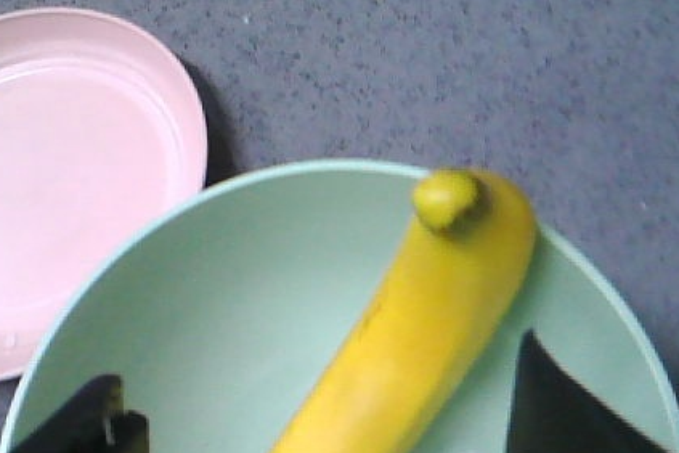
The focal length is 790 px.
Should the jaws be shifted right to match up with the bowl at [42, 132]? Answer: No.
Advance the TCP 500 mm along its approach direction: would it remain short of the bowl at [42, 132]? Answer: No.
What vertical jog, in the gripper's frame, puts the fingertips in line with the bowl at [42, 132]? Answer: Down 33 mm.
